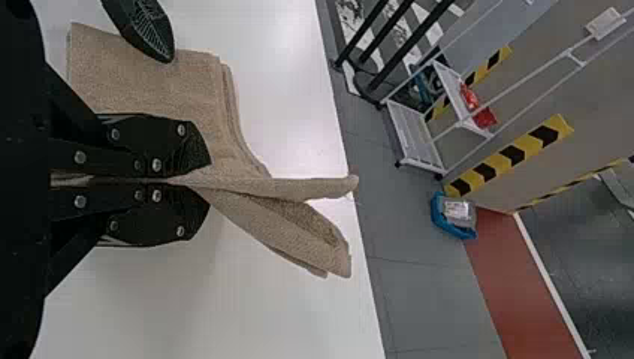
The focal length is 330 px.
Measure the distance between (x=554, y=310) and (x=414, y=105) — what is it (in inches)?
70.38

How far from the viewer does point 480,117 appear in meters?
1.87

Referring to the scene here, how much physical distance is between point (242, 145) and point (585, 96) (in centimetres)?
191.0

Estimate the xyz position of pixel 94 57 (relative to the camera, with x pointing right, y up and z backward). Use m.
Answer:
(-0.252, 0.134, -0.357)

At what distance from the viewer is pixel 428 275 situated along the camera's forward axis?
1704 mm

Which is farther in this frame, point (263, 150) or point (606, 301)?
point (606, 301)

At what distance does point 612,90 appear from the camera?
5.059 ft

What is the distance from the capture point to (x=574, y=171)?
209.9 centimetres

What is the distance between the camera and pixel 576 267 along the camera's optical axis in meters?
2.84

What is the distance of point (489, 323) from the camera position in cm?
177.7

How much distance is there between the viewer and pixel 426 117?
2.49m

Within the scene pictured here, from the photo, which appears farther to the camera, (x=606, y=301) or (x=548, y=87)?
(x=606, y=301)

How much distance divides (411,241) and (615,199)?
5208 millimetres

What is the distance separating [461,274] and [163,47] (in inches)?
75.82

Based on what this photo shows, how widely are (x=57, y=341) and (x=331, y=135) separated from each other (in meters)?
0.41

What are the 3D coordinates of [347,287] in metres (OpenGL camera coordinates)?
(0.031, -0.132, -0.389)

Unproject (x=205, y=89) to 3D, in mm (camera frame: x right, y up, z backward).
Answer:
(-147, 113, -410)

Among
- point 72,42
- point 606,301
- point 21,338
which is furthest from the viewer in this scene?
point 606,301

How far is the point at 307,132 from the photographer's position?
50.5 cm

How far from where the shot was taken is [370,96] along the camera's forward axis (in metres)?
2.30

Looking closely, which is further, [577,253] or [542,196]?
[577,253]

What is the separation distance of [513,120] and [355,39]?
111.8 centimetres

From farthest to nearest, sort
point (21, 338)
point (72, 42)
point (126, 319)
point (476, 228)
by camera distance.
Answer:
point (476, 228), point (72, 42), point (126, 319), point (21, 338)
